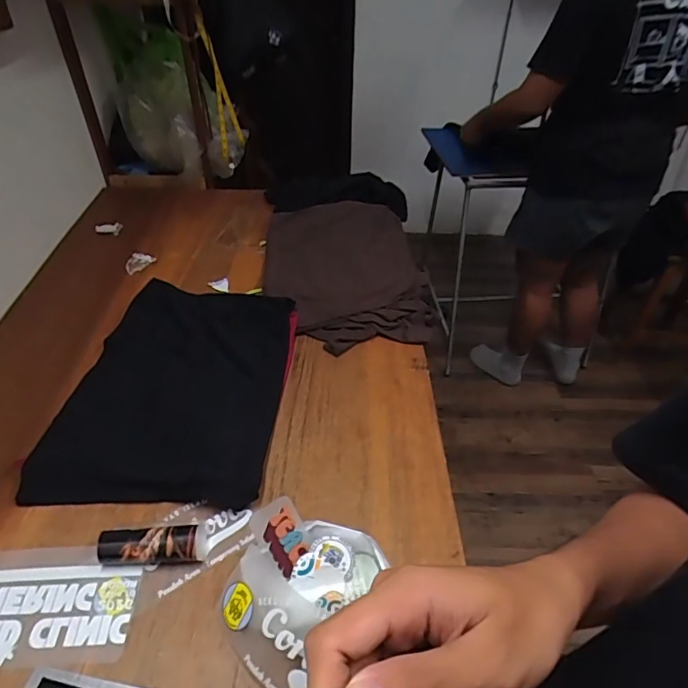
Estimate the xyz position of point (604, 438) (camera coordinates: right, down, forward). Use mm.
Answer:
(975, 353, 1902)

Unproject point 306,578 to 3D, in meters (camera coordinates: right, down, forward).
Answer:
(-0.050, 0.311, 0.673)

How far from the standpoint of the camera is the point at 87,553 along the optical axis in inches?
27.85

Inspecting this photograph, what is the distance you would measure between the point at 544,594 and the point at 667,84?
1.662m

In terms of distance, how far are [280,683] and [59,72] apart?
4.957 feet

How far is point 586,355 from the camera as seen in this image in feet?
7.210

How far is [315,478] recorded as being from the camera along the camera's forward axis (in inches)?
32.04

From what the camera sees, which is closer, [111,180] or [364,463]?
[364,463]

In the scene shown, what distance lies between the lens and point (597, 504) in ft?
5.561

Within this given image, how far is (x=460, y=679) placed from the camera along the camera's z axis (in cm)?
18.7

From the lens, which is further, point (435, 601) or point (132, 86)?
point (132, 86)

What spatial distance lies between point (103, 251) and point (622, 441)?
125.3 cm

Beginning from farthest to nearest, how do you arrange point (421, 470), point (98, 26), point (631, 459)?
point (98, 26) > point (421, 470) > point (631, 459)

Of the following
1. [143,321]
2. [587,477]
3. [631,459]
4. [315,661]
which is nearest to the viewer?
[315,661]

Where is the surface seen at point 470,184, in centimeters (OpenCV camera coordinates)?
(44.4, -55.9, 178.7)

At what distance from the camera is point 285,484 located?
80.1cm

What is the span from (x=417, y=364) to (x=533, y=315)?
1143 millimetres

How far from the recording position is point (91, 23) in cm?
129.8

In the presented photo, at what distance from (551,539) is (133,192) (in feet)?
5.456

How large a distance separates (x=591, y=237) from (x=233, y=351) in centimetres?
123.3

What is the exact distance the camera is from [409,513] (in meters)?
0.781

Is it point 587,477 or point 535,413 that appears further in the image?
point 535,413

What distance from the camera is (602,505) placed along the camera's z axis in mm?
1701
